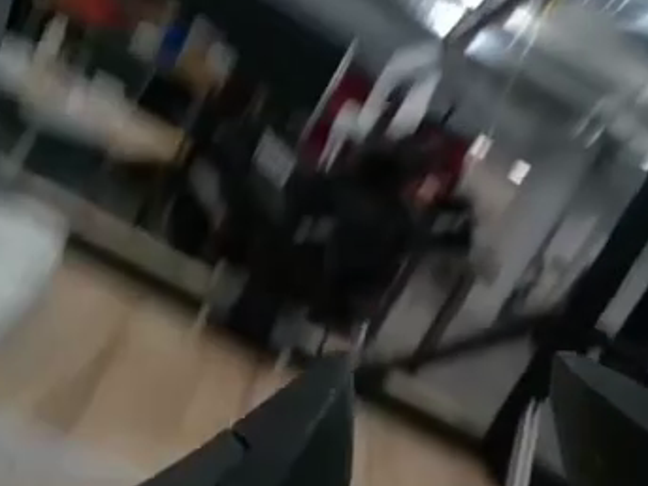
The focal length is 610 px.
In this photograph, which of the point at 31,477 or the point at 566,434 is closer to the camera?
the point at 566,434

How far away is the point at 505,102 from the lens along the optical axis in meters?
4.233

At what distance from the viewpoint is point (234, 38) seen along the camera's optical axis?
168.65 inches

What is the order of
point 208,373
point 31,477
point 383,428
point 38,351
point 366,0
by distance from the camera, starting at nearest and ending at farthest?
point 31,477 → point 38,351 → point 208,373 → point 383,428 → point 366,0

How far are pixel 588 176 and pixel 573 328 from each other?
12.545 feet

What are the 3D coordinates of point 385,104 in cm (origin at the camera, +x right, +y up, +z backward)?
(27.6, 60.3, -270.2)

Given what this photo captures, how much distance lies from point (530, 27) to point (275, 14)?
68.09 inches

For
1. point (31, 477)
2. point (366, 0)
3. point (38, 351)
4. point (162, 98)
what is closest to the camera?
point (31, 477)

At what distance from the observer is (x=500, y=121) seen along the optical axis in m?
4.256

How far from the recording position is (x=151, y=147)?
7.527 ft

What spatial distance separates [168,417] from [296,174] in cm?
34.0

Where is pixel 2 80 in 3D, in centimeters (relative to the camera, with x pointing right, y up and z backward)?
(-93.4, 47.4, -194.5)

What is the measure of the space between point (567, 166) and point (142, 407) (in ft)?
13.812

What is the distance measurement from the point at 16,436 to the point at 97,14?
14.005ft

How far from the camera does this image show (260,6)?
4.282 m

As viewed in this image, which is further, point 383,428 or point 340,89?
point 340,89

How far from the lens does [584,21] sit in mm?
4016

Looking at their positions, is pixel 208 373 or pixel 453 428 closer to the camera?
pixel 208 373

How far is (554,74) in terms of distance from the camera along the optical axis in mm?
4132

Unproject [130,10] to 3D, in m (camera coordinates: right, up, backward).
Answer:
(-1.218, 1.484, -4.176)

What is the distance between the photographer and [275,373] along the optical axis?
73.5cm

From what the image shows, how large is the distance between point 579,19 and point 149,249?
4015 millimetres

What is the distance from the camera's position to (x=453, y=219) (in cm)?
61.9
